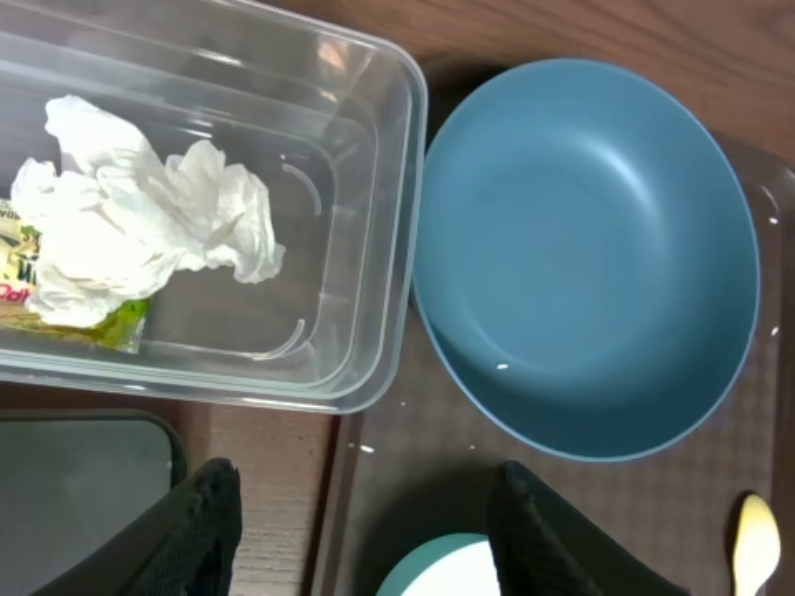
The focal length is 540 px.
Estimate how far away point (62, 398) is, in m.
0.24
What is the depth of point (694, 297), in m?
0.30
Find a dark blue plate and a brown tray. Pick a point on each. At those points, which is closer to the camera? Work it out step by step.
Dark blue plate: pixel (587, 278), depth ≈ 31.6 cm
Brown tray: pixel (421, 447), depth ≈ 28.3 cm
Depths: 28.3 < 31.6
Answer: brown tray
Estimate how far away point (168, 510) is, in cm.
7.3
